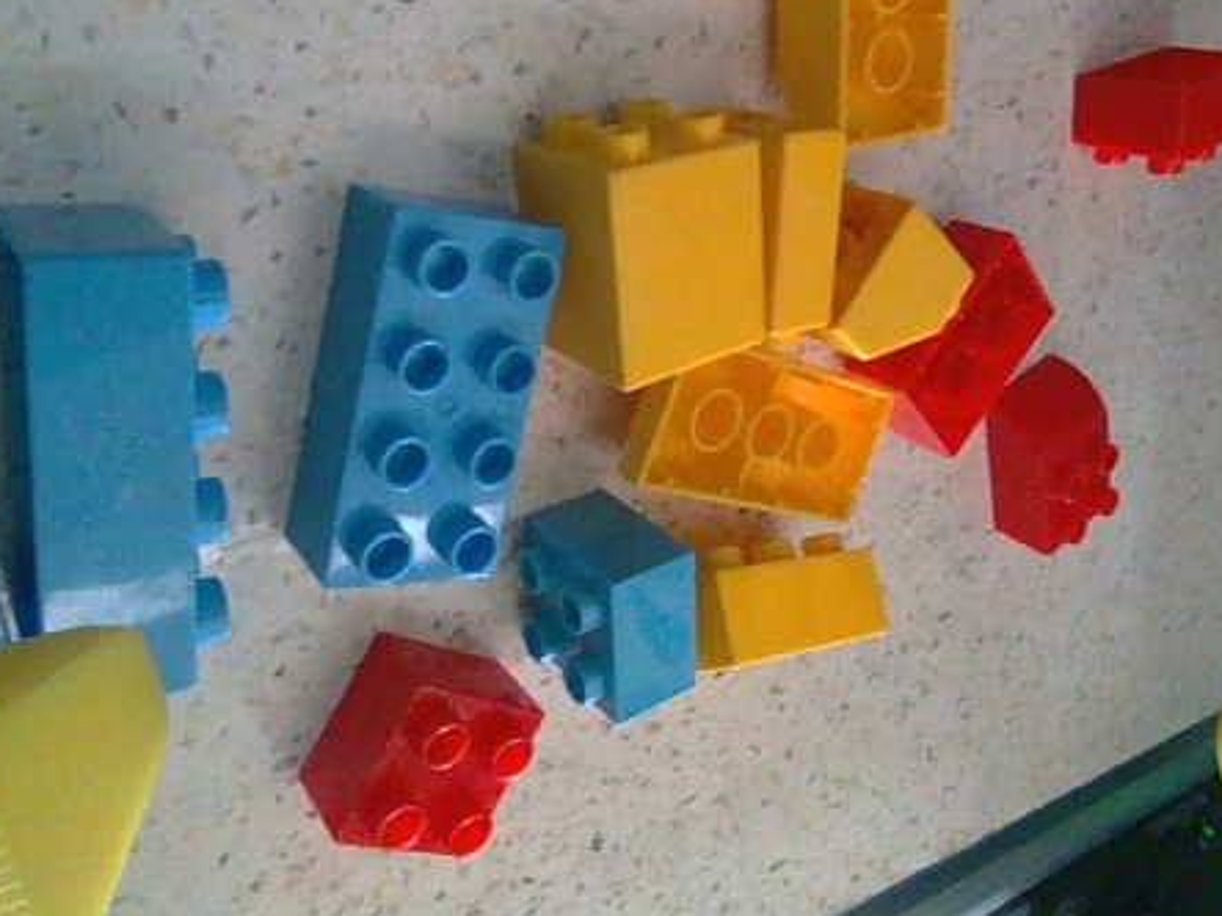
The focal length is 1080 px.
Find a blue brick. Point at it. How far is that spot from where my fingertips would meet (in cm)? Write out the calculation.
Where the fingertips would meet: pixel (687, 693), depth ≈ 9.3 cm
Blue brick: pixel (437, 313), depth ≈ 17.2 cm
Forward = object depth − fingertip depth = 17.2 − 9.3 = 7.9 cm
Right of the fingertips ≈ -3.9 cm
Down from the fingertips ≈ -3.2 cm
Straight-line distance = √(forward² + right² + down²) = √(7.9² + (-3.9)² + (-3.2)²) = 9.4 cm
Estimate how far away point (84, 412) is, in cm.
13.2
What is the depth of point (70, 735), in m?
0.081
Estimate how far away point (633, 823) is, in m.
0.261
